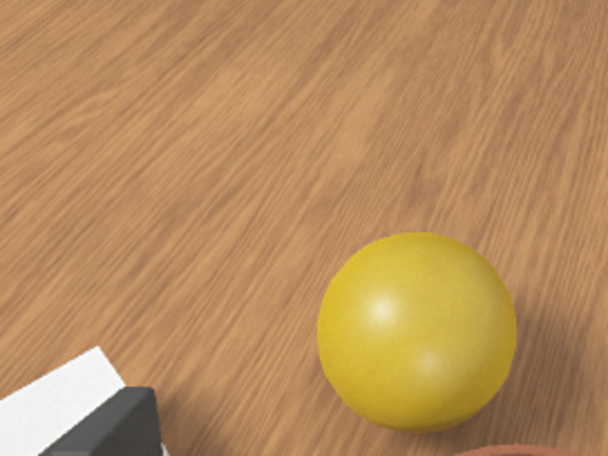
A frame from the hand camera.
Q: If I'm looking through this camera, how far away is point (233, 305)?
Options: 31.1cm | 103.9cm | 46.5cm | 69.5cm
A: 31.1cm
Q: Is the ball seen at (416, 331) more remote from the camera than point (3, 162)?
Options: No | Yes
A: No
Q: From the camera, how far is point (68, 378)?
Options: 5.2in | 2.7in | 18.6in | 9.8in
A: 9.8in
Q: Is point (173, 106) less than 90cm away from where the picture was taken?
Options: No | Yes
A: Yes
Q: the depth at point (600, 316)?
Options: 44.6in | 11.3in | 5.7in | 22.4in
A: 11.3in
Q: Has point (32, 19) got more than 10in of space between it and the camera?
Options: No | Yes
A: Yes
